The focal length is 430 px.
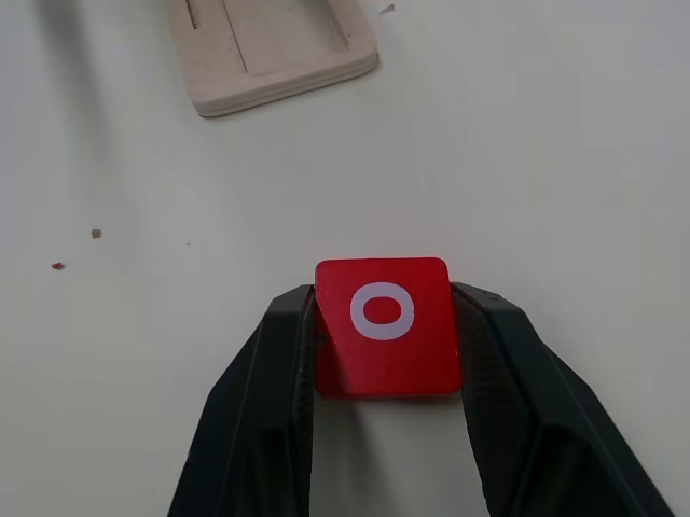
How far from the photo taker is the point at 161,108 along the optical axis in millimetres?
151

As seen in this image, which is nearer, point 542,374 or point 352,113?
point 542,374

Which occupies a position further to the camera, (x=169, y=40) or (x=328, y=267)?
(x=169, y=40)

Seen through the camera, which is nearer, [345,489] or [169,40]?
[345,489]

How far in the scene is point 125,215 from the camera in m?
0.133

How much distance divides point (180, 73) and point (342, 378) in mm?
130

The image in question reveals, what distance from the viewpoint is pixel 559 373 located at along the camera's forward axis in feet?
0.212

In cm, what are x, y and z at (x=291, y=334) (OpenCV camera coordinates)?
(-0.8, 1.3, 7.4)

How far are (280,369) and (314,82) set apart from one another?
116 millimetres

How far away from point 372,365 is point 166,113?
0.117 m

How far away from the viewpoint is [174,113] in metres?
0.149

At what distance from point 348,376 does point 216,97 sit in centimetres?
10.6

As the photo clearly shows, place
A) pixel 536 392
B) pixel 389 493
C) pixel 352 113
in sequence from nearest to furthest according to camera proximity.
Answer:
pixel 536 392, pixel 389 493, pixel 352 113

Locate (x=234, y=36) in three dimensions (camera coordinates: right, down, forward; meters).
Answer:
(-0.039, -0.082, 0.154)

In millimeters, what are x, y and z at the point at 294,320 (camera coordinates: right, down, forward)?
(-8, 11, 78)

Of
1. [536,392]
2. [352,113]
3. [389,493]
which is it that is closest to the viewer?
[536,392]

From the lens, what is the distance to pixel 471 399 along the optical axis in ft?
0.269

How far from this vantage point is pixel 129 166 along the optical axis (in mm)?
141

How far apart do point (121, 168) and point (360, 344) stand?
0.104m

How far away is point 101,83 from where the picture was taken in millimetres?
156

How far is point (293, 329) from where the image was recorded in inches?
2.96

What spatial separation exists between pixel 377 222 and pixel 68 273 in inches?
3.68

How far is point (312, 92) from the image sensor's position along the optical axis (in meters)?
0.152
